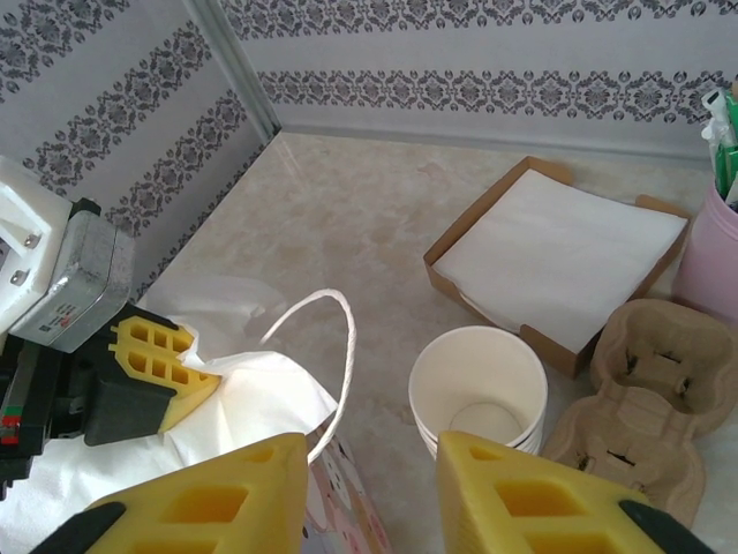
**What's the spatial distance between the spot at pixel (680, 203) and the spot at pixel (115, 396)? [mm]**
I get 619 mm.

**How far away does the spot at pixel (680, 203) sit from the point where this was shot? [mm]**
I'd say 546 mm.

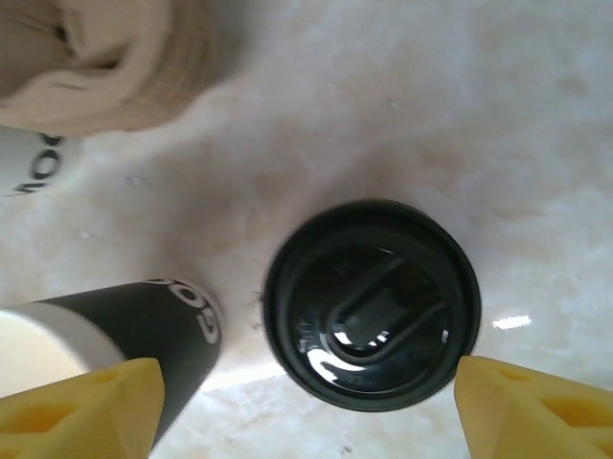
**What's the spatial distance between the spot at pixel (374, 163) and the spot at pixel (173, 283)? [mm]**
I get 125 mm.

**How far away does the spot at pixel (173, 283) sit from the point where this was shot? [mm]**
I'd say 204 mm.

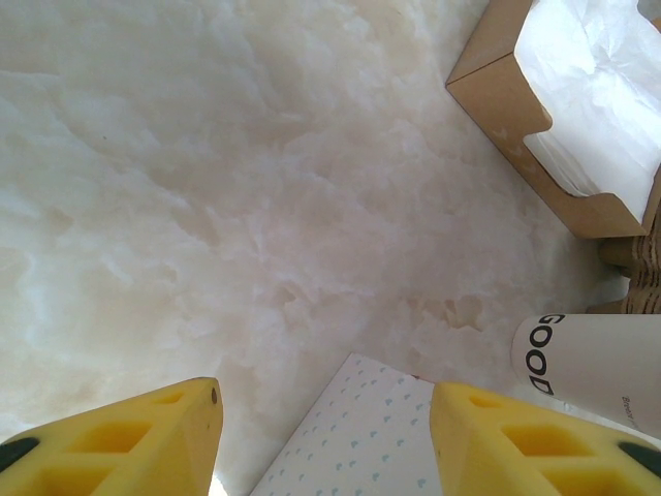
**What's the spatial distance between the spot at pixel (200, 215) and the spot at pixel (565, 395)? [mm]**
I get 286 mm.

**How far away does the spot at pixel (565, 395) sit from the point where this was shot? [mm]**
I'd say 297 mm.

